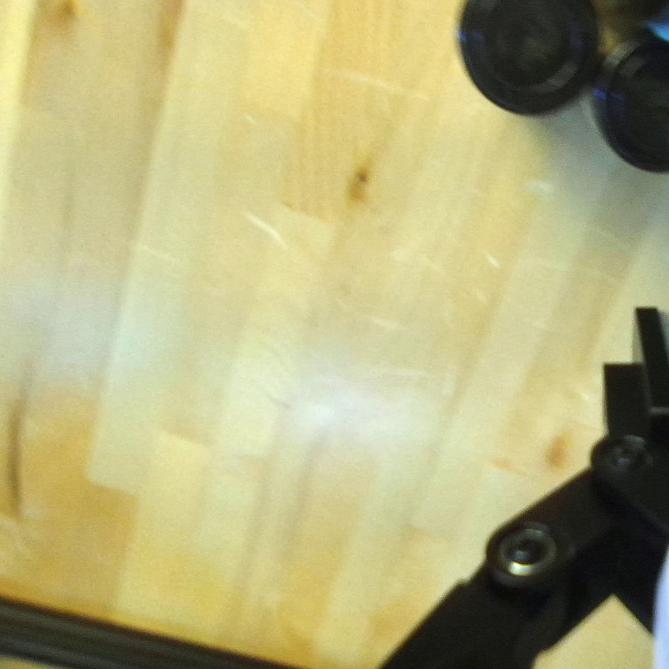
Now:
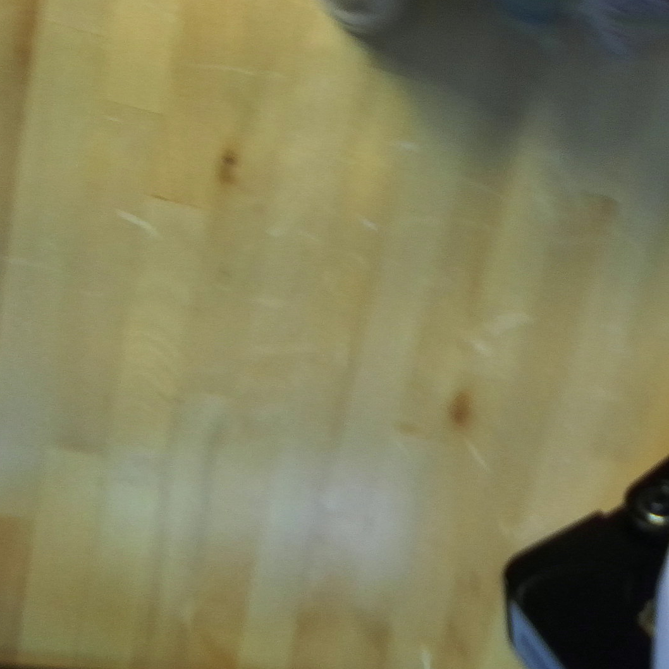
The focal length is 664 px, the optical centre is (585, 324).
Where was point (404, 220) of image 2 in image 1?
[529, 263]
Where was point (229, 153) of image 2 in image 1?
[363, 171]
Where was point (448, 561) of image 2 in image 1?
hidden
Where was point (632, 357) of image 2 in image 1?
out of view
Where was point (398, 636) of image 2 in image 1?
hidden
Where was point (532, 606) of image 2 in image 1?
on the gripper
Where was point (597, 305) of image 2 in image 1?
out of view
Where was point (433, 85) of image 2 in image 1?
[581, 132]
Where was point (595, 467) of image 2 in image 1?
out of view
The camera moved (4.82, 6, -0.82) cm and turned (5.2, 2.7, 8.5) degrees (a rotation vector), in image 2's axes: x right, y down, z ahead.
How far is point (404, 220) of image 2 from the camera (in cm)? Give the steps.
Same point in image 1: (529, 263)
Lens distortion: small
Without the rotation = (529, 263) rotated by (-5.2, -2.7, -8.5) degrees = (494, 334)
Shift in y = 334 - 220 = 114 px
Pixels from centre = 334 - 324 = 10 px
Depth = (focal length * move down - pixels from centre * move ahead) / shift = (664 * 6 - 10 * (-0.82)) / 114 = (3984 - (-8.2)) / 114 = 3992.2 / 114 = 35.0 cm
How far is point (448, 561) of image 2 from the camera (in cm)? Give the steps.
Same point in image 1: hidden, so can't triangulate
Estimated depth: about 39.7 cm
